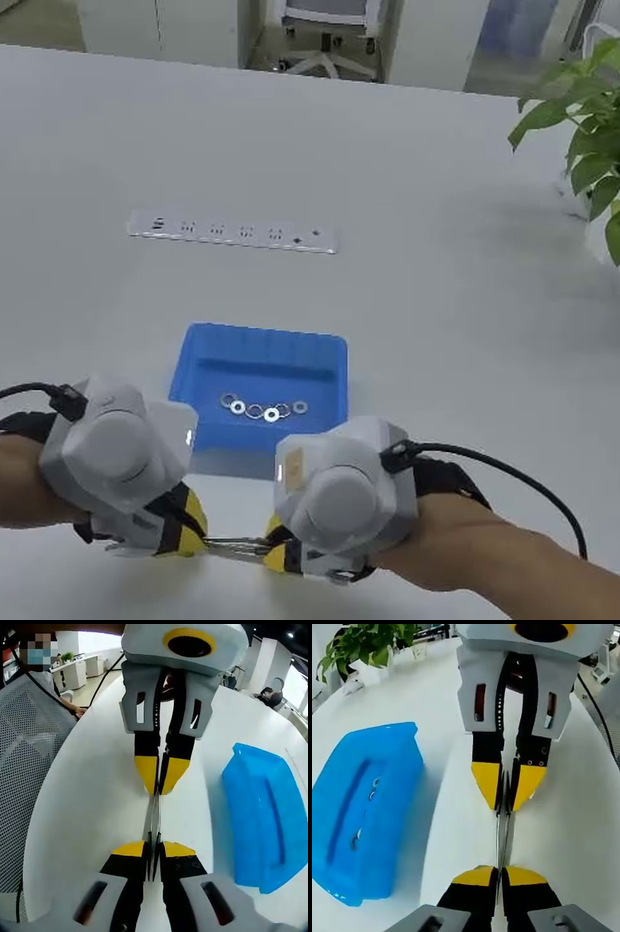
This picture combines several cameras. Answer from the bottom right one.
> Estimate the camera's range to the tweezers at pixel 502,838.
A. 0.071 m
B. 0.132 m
B
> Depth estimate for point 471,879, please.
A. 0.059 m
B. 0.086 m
B
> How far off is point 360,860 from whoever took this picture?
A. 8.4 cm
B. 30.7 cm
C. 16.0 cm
A
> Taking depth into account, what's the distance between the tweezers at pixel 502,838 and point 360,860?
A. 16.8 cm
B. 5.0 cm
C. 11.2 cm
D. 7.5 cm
C
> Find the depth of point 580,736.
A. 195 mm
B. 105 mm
A
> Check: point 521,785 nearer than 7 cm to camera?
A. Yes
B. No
B
